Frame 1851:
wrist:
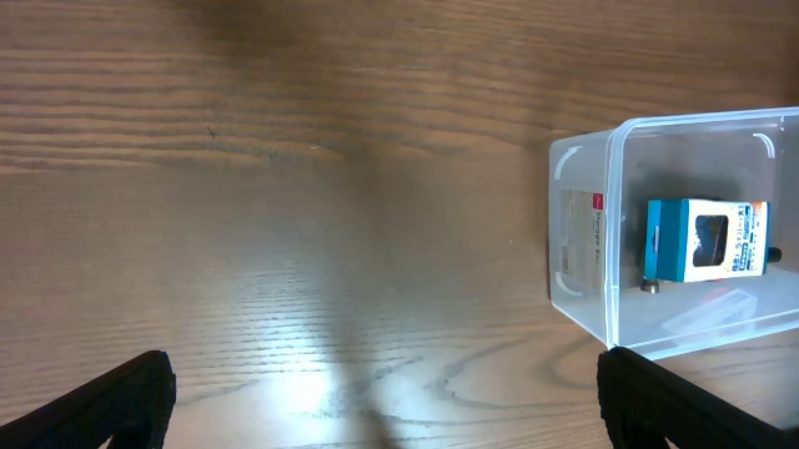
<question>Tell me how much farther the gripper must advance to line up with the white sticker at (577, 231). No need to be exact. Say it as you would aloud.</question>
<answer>two hundred thirty-three millimetres</answer>
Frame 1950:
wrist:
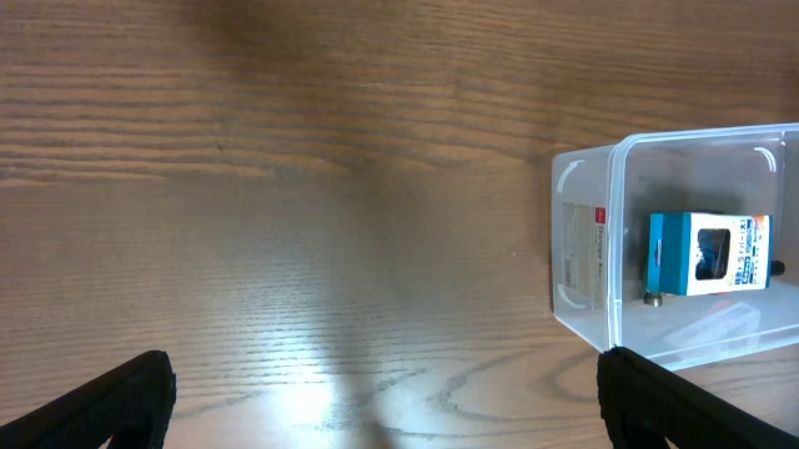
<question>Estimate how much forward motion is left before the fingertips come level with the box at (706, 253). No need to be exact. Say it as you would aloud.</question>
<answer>two hundred fifty-three millimetres</answer>
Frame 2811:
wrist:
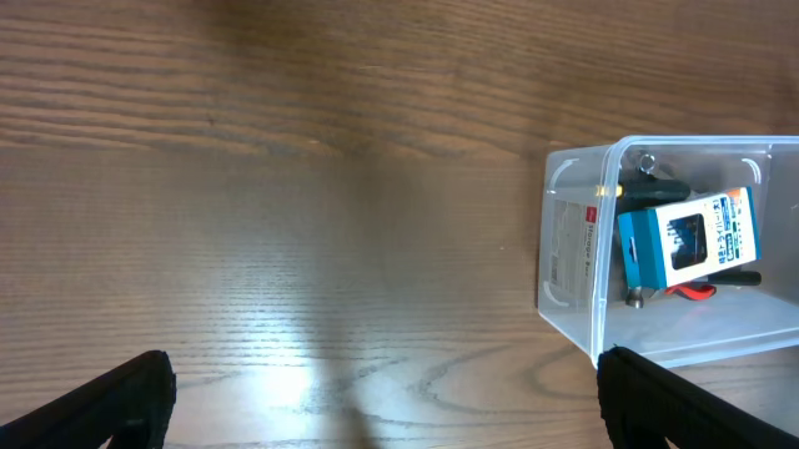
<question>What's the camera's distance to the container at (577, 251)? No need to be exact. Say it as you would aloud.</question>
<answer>three hundred thirty-two millimetres</answer>
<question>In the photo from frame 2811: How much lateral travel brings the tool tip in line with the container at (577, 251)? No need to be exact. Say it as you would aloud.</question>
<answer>one hundred forty-four millimetres to the right</answer>
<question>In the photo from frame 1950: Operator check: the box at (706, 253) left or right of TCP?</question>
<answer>right</answer>
